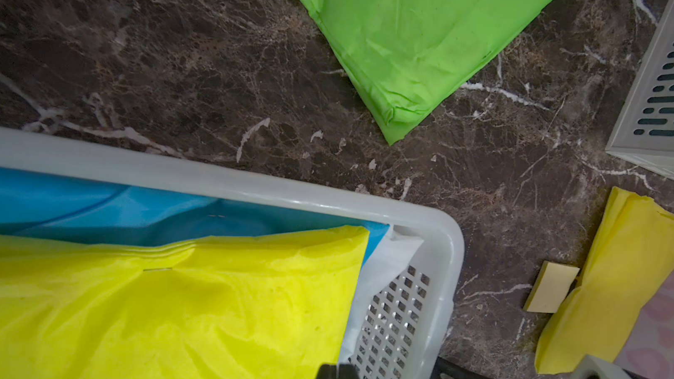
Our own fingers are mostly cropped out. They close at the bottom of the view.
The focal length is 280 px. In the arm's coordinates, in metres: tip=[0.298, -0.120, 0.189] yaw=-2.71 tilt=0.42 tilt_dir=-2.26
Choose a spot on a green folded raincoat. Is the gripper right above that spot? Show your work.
Green folded raincoat: at (414, 35)
Going straight down, the gripper lands at: (287, 272)
Error right in the image: about 0.123 m
Error up in the image: about 0.143 m
Image right, in the arm's axes = (cos(yaw), sin(yaw)) = (cos(-2.71), sin(-2.71)) = (-0.908, -0.418)
Image up, in the arm's axes = (-sin(yaw), cos(yaw)) = (0.418, -0.908)
Move = error right * image right + error up * image up = 0.123 * (-0.908, -0.418) + 0.143 * (0.418, -0.908) = (-0.052, -0.181) m
Goal = tip + move = (0.298, -0.120) + (-0.052, -0.181) = (0.246, -0.301) m
Length of the move = sqrt((-0.052)^2 + (-0.181)^2) = 0.188 m
Lined up (within 0.02 m)? 0.188 >= 0.02, so no
